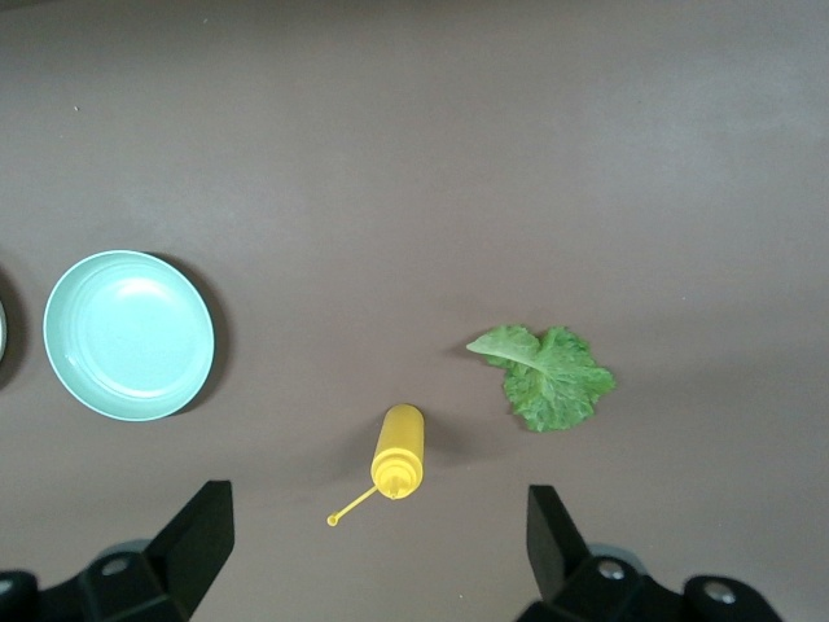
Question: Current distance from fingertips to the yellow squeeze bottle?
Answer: ~11.8in

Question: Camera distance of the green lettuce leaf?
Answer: ~22.1in

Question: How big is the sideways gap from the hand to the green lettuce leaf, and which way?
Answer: 6.6in right

